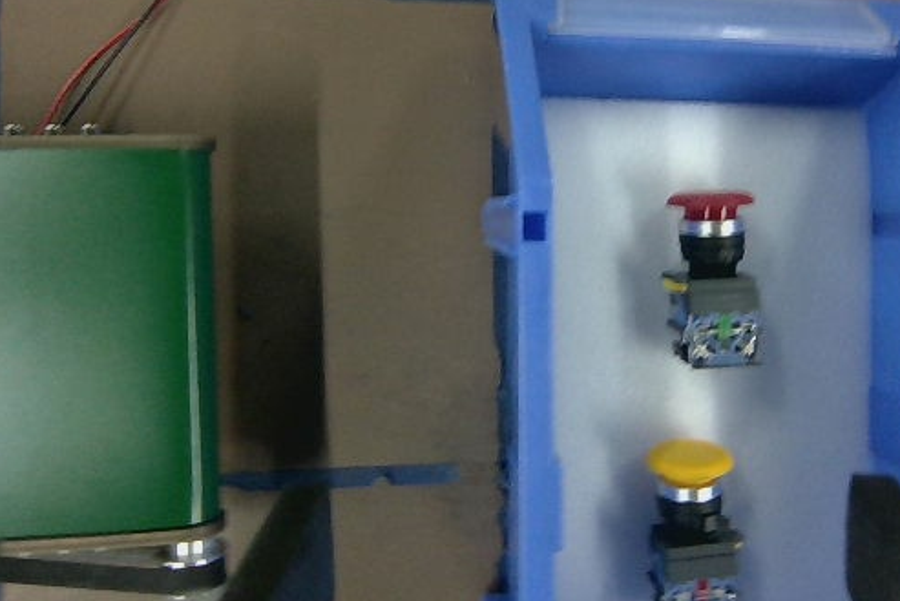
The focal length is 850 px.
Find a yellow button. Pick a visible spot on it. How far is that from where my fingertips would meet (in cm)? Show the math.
Where the fingertips would meet: pixel (584, 499), depth ≈ 16.0 cm
Yellow button: pixel (683, 463), depth ≈ 37.6 cm
Forward = object depth - fingertip depth = 37.6 - 16.0 = 21.6 cm
Right of the fingertips ≈ 6.0 cm
Down from the fingertips ≈ 6.2 cm
Straight-line distance = √(forward² + right² + down²) = √(21.6² + 6.0² + 6.2²) = 23.3 cm
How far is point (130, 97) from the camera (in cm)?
39.9
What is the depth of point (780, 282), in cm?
40.7
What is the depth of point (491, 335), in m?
0.419
